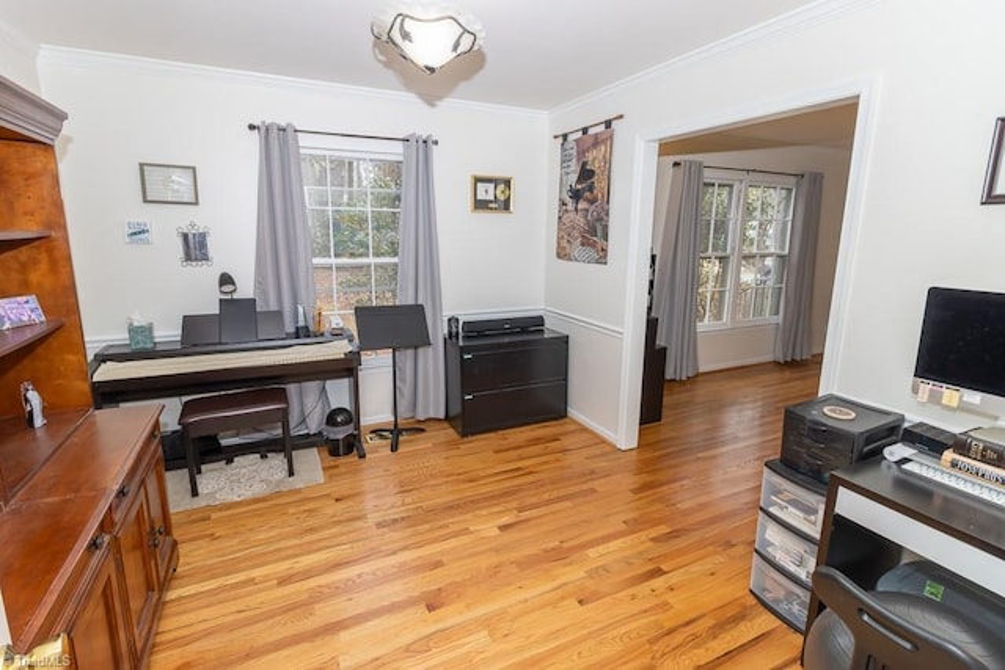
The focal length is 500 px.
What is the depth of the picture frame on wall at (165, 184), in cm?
317.4
